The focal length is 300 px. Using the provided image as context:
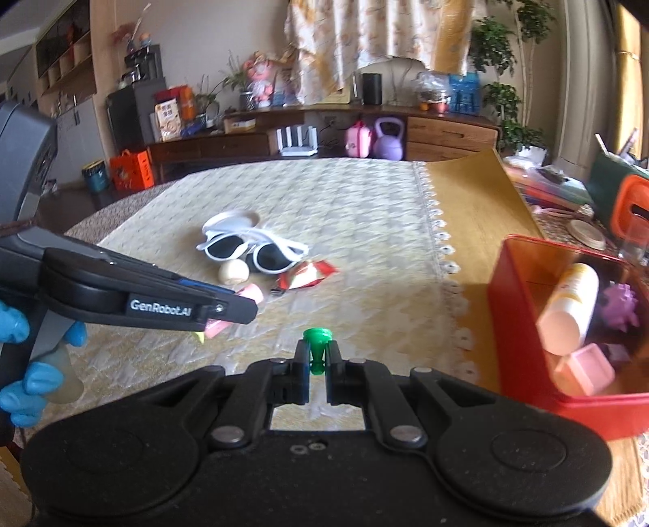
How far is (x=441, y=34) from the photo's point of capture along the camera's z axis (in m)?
1.206

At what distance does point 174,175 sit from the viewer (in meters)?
2.191

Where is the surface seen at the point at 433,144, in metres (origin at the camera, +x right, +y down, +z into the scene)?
(0.619, -0.717, 1.443)

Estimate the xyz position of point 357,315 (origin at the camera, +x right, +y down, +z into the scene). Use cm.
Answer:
(3.4, 3.4, 26.5)

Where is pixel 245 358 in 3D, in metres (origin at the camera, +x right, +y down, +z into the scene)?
(-0.059, 0.066, 0.233)

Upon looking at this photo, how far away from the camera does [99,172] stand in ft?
7.404

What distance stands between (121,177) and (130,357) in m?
2.662

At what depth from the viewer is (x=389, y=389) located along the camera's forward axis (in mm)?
77

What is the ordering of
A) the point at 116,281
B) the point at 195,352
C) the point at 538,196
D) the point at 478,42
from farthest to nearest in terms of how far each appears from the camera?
the point at 478,42 → the point at 538,196 → the point at 195,352 → the point at 116,281

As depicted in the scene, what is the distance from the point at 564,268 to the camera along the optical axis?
24.5 cm

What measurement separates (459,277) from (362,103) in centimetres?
176.2

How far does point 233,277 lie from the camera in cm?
30.0

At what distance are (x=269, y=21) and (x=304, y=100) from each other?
2.255ft

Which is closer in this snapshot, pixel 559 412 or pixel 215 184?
pixel 559 412

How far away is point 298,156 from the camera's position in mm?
1803

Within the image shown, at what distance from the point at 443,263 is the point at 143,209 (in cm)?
52.8

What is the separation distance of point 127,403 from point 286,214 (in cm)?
39.5

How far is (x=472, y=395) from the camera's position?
70 millimetres

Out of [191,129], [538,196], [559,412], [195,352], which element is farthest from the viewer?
[191,129]

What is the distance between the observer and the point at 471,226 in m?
0.386

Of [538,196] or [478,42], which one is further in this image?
[478,42]

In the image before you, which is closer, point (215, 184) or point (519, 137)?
point (215, 184)

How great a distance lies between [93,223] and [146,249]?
26.8 cm
